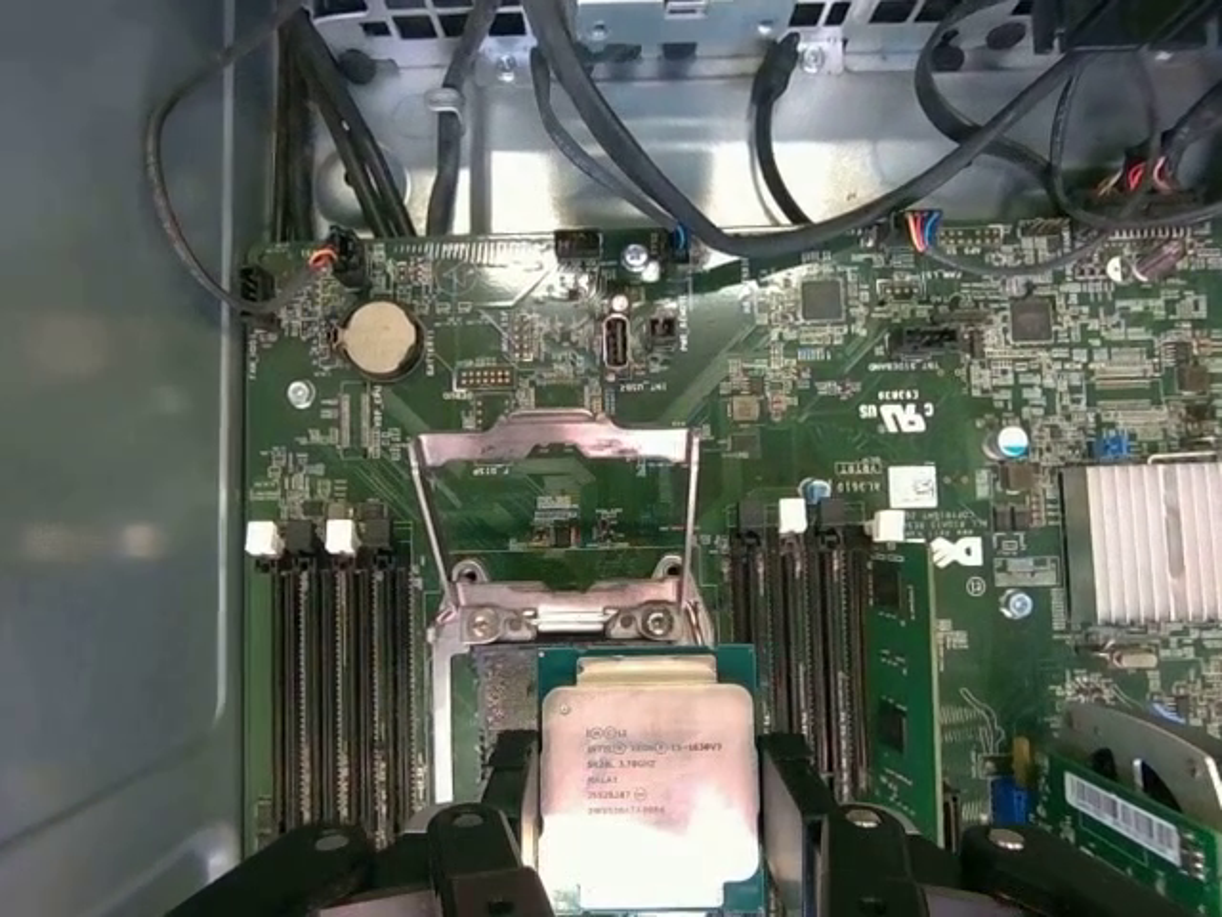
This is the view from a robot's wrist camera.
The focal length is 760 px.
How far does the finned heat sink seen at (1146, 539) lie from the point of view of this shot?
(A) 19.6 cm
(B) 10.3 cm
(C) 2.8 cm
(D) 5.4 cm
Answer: (A)
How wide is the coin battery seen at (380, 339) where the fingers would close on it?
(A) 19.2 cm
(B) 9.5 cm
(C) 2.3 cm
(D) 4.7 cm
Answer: (C)
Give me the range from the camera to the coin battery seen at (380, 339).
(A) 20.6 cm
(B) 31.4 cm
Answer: (A)
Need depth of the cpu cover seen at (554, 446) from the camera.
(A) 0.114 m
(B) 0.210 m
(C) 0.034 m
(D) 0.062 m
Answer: (B)
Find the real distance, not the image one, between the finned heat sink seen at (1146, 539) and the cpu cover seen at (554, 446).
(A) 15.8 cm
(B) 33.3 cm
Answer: (A)
